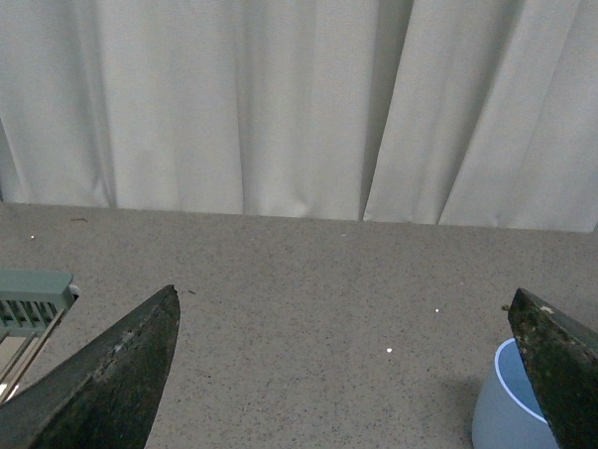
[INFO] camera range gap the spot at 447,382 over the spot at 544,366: 31.9 cm
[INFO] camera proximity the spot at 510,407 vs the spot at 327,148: The spot at 510,407
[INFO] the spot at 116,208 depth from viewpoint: 64.3 cm
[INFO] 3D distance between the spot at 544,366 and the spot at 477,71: 54.8 cm
